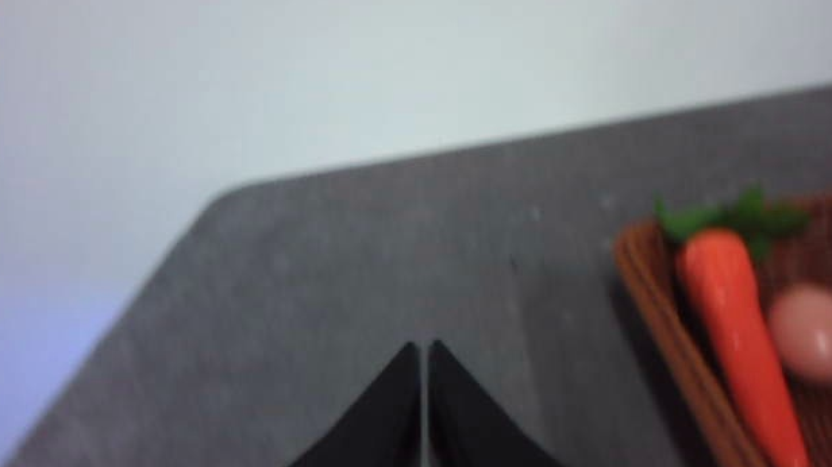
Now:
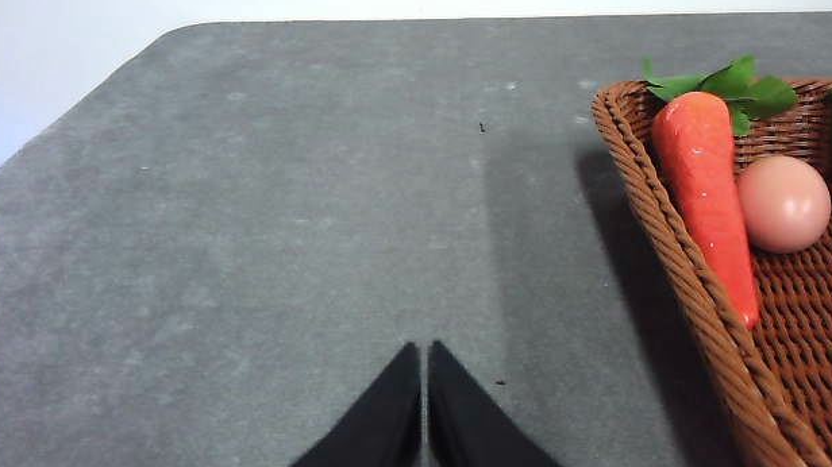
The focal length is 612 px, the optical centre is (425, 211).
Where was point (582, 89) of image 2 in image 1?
[605, 209]
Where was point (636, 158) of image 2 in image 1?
[661, 311]
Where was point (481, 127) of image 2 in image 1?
[512, 264]
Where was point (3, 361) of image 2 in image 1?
out of view
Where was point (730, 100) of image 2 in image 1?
[747, 233]
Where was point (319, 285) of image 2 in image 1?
hidden
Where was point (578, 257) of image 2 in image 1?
[624, 404]
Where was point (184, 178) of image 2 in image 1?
[242, 358]
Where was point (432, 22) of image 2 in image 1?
[454, 153]
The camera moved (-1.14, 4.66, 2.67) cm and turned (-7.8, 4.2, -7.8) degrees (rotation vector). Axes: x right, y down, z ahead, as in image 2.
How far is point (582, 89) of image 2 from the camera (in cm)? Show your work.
Same point in image 1: (605, 209)
Lens distortion: small
With the camera's turn undone = (605, 209) rotated by (7.8, -4.2, 7.8) degrees = (563, 147)
Disparity in y = 147 - 89 = 58 px
Pixels from centre = 147 - 211 = -64 px
Depth = (focal length · move down - pixels from centre · move ahead) / disparity = (612 · 4.66 - (-64) · 2.67) / 58 = (2851.92 - (-170.88)) / 58 = 3022.8 / 58 = 52.1 cm
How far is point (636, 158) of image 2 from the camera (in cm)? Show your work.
Same point in image 1: (661, 311)
Lens distortion: small
With the camera's turn undone = (661, 311) rotated by (7.8, -4.2, 7.8) degrees = (598, 252)
Disparity in y = 252 - 158 = 94 px
Pixels from centre = 252 - 211 = 41 px
Depth = (focal length · move down - pixels from centre · move ahead) / disparity = (612 · 4.66 - 41 · 2.67) / 94 = (2851.92 - 109.47) / 94 = 2742.45 / 94 = 29.2 cm
